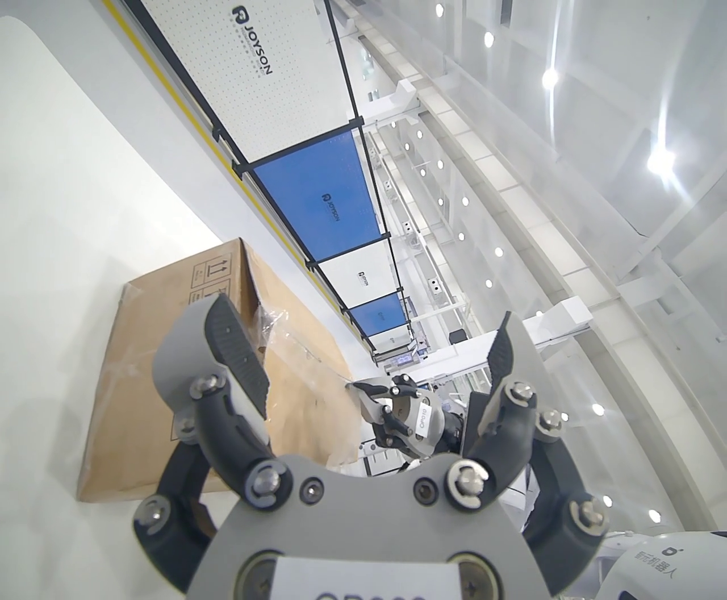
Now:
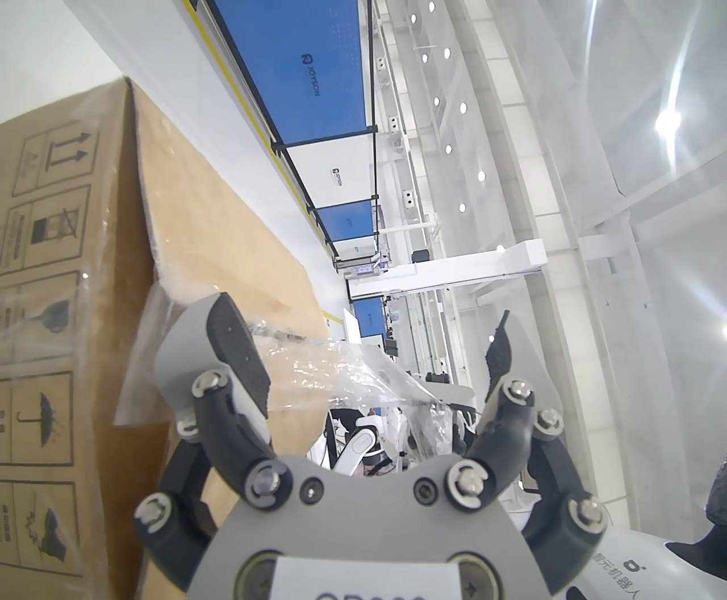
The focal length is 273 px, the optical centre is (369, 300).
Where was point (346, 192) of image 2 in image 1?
[373, 290]
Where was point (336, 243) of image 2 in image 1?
[372, 337]
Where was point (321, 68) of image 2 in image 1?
[339, 201]
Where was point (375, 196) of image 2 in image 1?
[400, 289]
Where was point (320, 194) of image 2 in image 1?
[351, 296]
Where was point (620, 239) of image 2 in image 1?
[659, 278]
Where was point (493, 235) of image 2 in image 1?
[528, 302]
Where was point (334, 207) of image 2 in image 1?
[364, 304]
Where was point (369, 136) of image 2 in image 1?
[385, 241]
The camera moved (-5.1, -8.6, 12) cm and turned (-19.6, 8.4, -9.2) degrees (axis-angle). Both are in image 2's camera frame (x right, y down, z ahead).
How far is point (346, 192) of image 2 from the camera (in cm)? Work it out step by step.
Match in image 1: (373, 290)
Lens distortion: small
Corrected for the turn = (373, 290) rotated by (19.6, -8.4, 9.2) degrees = (341, 189)
Disparity in x = 341 − 346 = -5 px, too small to triangulate
Depth by eye ≈ 390.4 cm
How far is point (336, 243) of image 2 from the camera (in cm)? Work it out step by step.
Match in image 1: (372, 337)
Lens distortion: small
Corrected for the turn = (372, 337) rotated by (19.6, -8.4, 9.2) degrees = (333, 239)
Disparity in y = 239 − 243 = -4 px, too small to triangulate
Depth by eye ≈ 530.3 cm
